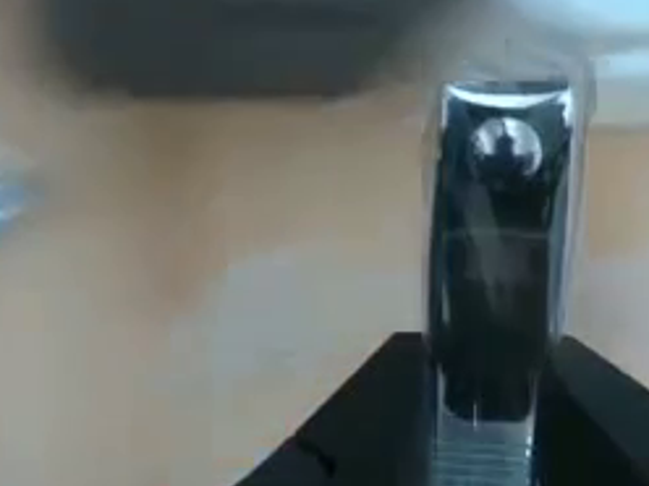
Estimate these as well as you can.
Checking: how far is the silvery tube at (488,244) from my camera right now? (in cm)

9.1 cm

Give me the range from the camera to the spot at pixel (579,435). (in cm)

8.2 cm

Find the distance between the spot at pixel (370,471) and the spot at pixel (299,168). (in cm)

23.0 cm

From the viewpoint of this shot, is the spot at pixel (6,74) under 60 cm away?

Yes

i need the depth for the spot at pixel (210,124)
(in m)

0.291 m

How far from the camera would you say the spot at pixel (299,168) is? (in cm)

29.4 cm

